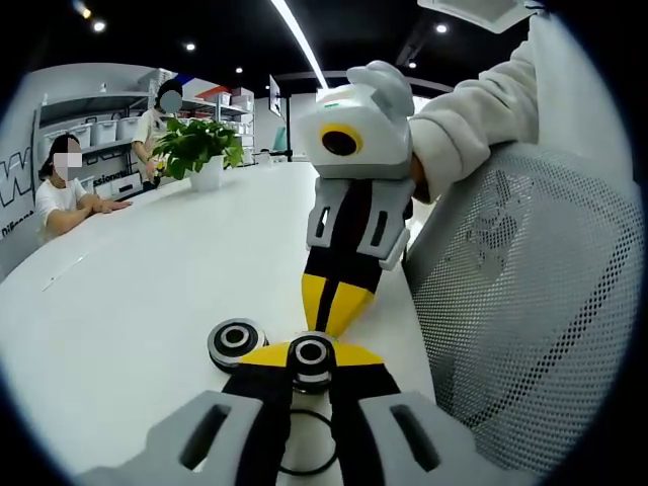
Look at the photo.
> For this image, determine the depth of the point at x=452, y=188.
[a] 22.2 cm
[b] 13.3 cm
[a] 22.2 cm
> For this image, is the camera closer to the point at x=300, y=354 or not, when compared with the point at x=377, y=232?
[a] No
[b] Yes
[b] Yes
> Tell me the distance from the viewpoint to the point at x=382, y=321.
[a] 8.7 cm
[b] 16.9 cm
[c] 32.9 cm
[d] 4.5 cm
[b] 16.9 cm
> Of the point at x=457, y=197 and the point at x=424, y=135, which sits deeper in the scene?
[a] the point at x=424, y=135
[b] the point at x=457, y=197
[b] the point at x=457, y=197
